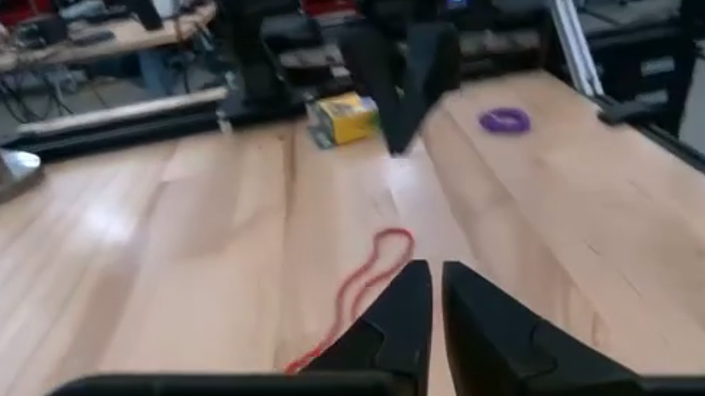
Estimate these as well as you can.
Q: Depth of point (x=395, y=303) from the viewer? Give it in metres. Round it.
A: 0.08 metres
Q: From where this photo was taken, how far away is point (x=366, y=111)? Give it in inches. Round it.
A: 20 inches
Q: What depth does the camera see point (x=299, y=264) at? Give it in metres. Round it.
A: 0.35 metres
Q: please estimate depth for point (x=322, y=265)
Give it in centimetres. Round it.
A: 34 centimetres
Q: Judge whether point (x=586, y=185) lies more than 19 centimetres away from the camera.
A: Yes
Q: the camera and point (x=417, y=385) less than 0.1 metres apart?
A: Yes
